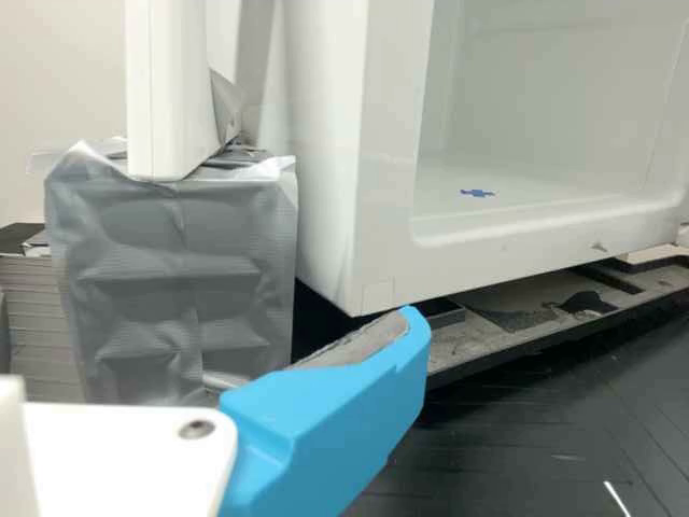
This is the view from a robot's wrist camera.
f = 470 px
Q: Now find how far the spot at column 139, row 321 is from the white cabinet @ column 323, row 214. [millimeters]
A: 95
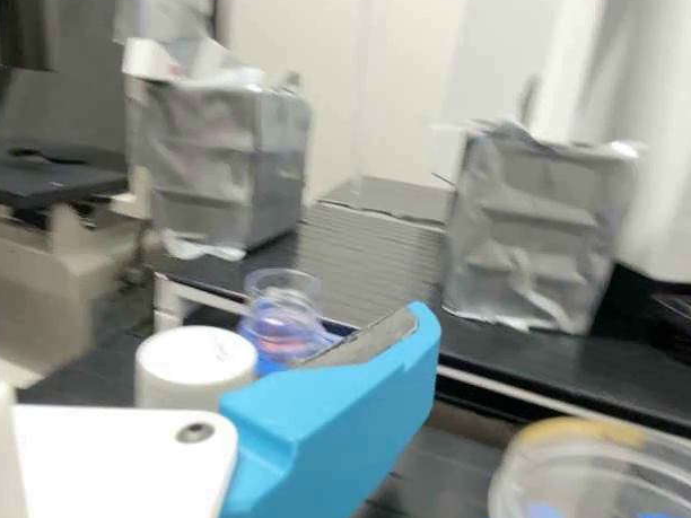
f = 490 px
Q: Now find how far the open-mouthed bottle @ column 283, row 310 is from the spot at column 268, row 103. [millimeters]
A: 184
